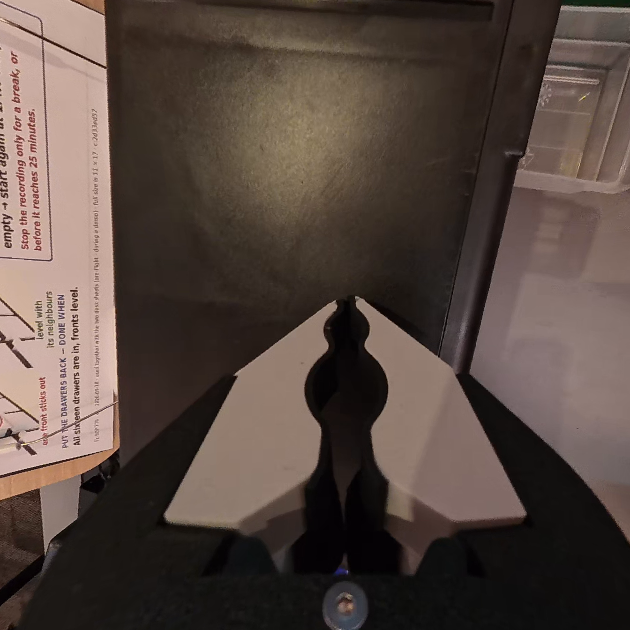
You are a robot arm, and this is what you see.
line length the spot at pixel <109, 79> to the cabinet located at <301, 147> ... 8.2cm
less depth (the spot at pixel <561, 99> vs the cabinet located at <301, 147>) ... the cabinet located at <301, 147>
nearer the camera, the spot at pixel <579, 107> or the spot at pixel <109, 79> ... the spot at pixel <109, 79>
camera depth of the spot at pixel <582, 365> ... 32.4cm
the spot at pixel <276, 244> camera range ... 15.7cm
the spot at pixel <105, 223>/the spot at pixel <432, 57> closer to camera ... the spot at pixel <432, 57>
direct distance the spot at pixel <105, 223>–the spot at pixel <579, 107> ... 34.9cm
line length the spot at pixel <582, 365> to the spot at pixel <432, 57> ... 31.5cm
